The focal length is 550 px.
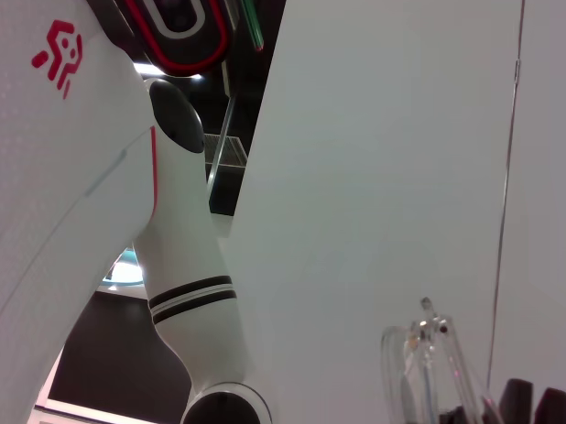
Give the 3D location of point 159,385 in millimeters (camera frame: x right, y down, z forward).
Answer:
(-857, 1214, 3909)

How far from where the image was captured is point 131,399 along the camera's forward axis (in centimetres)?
390.8

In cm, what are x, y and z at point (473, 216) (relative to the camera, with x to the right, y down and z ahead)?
(25.5, 0.6, 74.2)

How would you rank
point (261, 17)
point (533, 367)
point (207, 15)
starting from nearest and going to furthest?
point (207, 15) → point (533, 367) → point (261, 17)

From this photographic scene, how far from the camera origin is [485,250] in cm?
72.4

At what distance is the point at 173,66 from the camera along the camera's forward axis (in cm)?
27.5

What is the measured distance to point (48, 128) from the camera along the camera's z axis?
23.0 centimetres

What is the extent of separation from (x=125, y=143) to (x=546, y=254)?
584mm

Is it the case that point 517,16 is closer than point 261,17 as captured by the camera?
Yes

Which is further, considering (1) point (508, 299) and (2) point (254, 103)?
(2) point (254, 103)

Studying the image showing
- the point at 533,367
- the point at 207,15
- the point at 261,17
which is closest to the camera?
the point at 207,15

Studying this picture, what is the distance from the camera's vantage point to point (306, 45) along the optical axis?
90.0cm

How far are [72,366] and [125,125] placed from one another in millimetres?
4159

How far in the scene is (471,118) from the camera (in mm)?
785

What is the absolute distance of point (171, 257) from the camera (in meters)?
0.437

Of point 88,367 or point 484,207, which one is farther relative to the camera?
point 88,367

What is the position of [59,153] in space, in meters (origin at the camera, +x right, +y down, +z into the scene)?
(-0.097, -0.026, 0.245)

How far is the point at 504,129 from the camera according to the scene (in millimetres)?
767

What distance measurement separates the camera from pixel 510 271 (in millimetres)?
710

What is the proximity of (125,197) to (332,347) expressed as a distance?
47.2 cm

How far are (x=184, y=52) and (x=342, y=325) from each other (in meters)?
0.539

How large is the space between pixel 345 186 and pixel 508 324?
0.283m

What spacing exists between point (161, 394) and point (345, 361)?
11.363 ft
